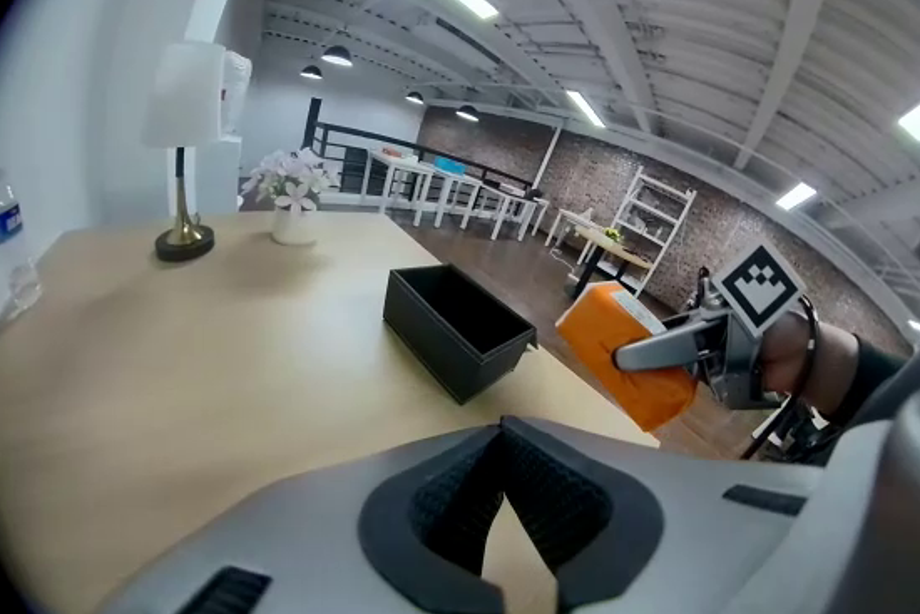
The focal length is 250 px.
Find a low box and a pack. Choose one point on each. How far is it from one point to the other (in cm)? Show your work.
Low box: at (435, 347), depth ~ 32.4 cm
Pack: at (606, 325), depth ~ 24.7 cm
Gap in the image plane ~ 19.7 cm
Depth gap = 32.4 - 24.7 = 7.7 cm
Straight-line distance = sqrt(gap in the image plane**2 + depth gap**2) = sqrt(19.7**2 + 7.7**2) = 21.2 cm
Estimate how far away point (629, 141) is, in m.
4.00
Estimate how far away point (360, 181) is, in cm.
313.1
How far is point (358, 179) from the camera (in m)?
3.13
